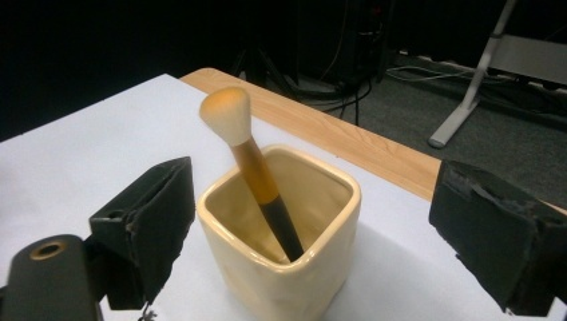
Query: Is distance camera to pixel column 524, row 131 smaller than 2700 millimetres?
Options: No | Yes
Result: Yes
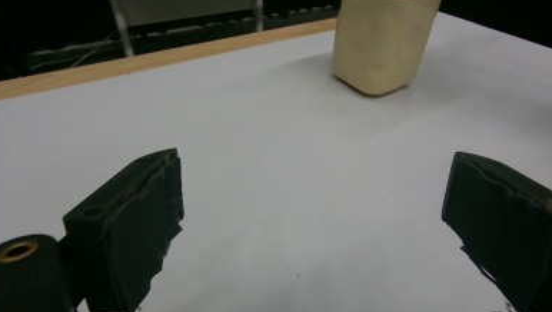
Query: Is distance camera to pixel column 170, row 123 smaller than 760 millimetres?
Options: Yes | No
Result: Yes
